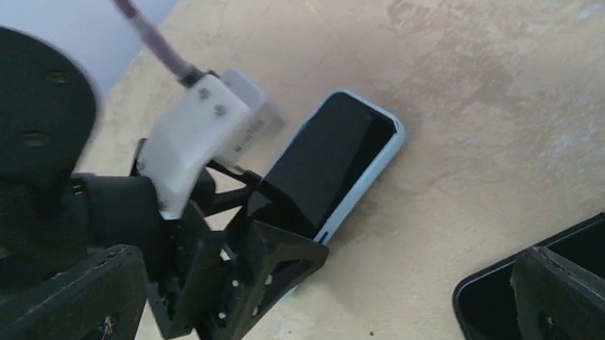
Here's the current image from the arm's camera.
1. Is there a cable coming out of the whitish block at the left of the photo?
Yes, there is.
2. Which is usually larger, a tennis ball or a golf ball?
A tennis ball is usually larger than a golf ball.
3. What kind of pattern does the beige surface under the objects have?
Mottled, with uneven patches
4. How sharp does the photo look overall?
It looks a little soft and blurry rather than crisp.
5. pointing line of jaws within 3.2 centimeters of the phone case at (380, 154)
nope
